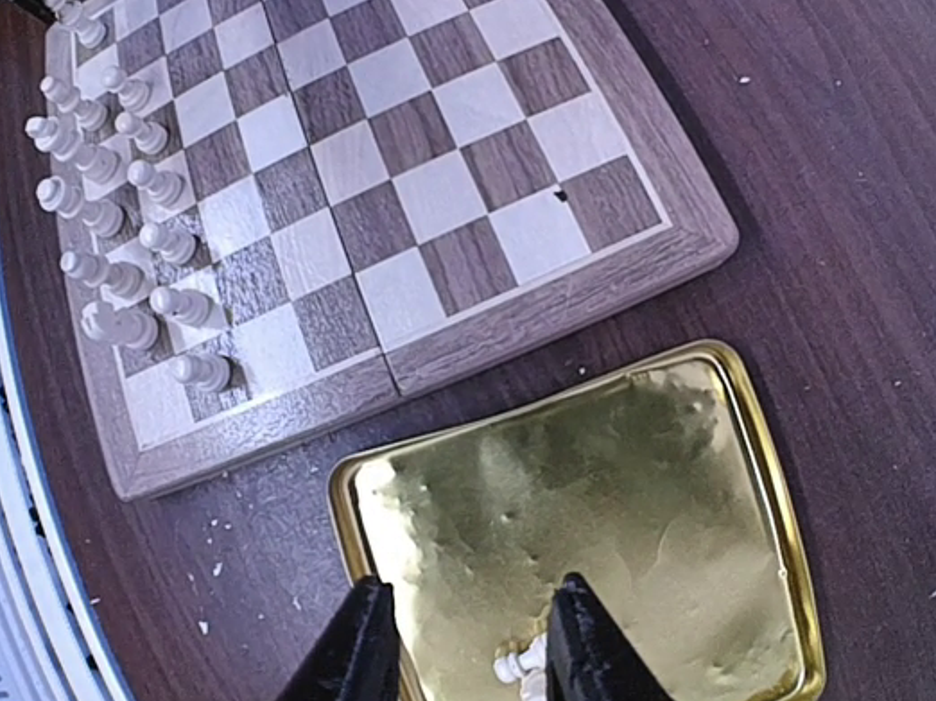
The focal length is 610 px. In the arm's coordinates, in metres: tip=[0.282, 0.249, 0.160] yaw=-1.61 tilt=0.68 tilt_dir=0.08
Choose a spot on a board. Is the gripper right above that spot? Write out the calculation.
Board: pixel (438, 167)
Where the gripper would land: (506, 502)
Offset right in the image ≈ -0.022 m
Offset up in the image ≈ 0.132 m
Image right, in the arm's axes = (cos(yaw), sin(yaw)) = (cos(-1.61), sin(-1.61)) = (-0.039, -0.999)
Image up, in the arm's axes = (-sin(yaw), cos(yaw)) = (0.999, -0.039)
Move = offset right × image right + offset up × image up = -0.022 × (-0.039, -0.999) + 0.132 × (0.999, -0.039) = (0.133, 0.017) m
New position = tip + move = (0.282, 0.249) + (0.133, 0.017) = (0.415, 0.266) m
Distance to move = √(0.133² + 0.017²) = 0.134 m
Lined up (within 0.02 m)? 0.134 ≥ 0.02, so no
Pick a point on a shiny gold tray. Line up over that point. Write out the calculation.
Shiny gold tray: pixel (637, 481)
Where the gripper would land: (506, 502)
Offset right in the image ≈ 0.053 m
Offset up in the image ≈ 0.006 m
Image right, in the arm's axes = (cos(yaw), sin(yaw)) = (cos(-1.61), sin(-1.61)) = (-0.039, -0.999)
Image up, in the arm's axes = (-sin(yaw), cos(yaw)) = (0.999, -0.039)
Move = offset right × image right + offset up × image up = 0.053 × (-0.039, -0.999) + 0.006 × (0.999, -0.039) = (0.004, -0.053) m
New position = tip + move = (0.282, 0.249) + (0.004, -0.053) = (0.286, 0.196) m
Distance to move = √(0.004² + (-0.053)²) = 0.053 m
Lined up already (within 0.02 m)? 0.053 ≥ 0.02, so no
